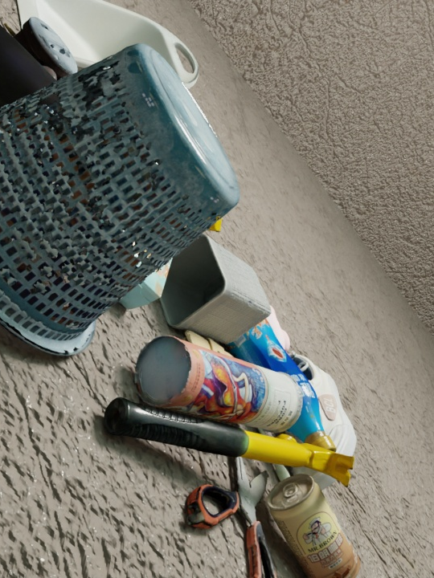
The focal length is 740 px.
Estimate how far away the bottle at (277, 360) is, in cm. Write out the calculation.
Edges: (248, 330), (332, 450)
Physical size across the line of sight ≈ 18.3 cm
Size in pixels = sqrt((332 - 248)^2 + (450 - 330)^2) = 146 px
Distance from the camera = focal length * physical size / size in pixels = 740 * 18.3 / 146 = 92.8 cm
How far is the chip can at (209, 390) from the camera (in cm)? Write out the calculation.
Edges: (136, 363), (302, 405)
Physical size across the line of sight ≈ 18.0 cm
Size in pixels = sqrt((302 - 136)^2 + (405 - 363)^2) = 171 px
Distance from the camera = focal length * physical size / size in pixels = 740 * 18.0 / 171 = 77.9 cm
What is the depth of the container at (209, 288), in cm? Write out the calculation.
Edges: (175, 257), (262, 321)
Physical size across the line of sight ≈ 13.2 cm
Size in pixels = sqrt((262 - 175)^2 + (321 - 257)^2) = 108 px
Distance from the camera = focal length * physical size / size in pixels = 740 * 13.2 / 108 = 90.4 cm
